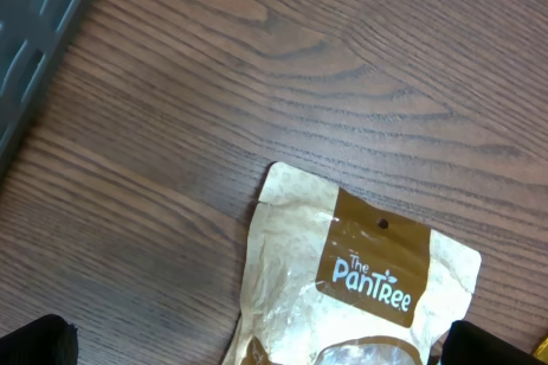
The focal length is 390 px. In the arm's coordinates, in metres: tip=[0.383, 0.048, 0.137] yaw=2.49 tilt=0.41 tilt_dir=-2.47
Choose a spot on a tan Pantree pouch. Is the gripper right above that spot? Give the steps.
Tan Pantree pouch: at (360, 280)
Where the gripper would land: (227, 243)
Gap right in the image: about 0.073 m
Gap up in the image: about -0.016 m
Image right, in the arm's axes = (cos(yaw), sin(yaw)) = (cos(2.49), sin(2.49)) = (-0.795, 0.606)
Image up, in the arm's axes = (-sin(yaw), cos(yaw)) = (-0.606, -0.795)
Move = gap right * image right + gap up * image up = 0.073 * (-0.795, 0.606) + (-0.016) * (-0.606, -0.795) = (-0.048, 0.057) m
Target = tip + move = (0.383, 0.048) + (-0.048, 0.057) = (0.335, 0.105) m
Distance to move = sqrt((-0.048)^2 + 0.057^2) = 0.075 m
Lined up (within 0.02 m)? 0.075 >= 0.02, so no
